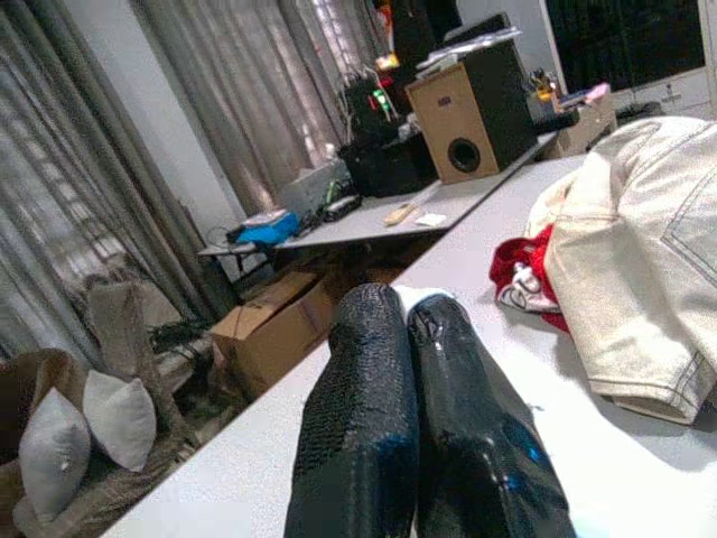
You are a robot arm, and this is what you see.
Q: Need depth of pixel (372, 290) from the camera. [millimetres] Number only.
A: 89
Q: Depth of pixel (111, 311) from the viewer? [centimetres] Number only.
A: 134.5
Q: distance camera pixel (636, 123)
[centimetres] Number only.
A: 59.7
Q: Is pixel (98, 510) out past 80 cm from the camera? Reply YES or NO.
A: YES
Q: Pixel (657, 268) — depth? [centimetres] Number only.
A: 44.0
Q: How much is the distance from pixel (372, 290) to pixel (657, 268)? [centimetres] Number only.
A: 45.2
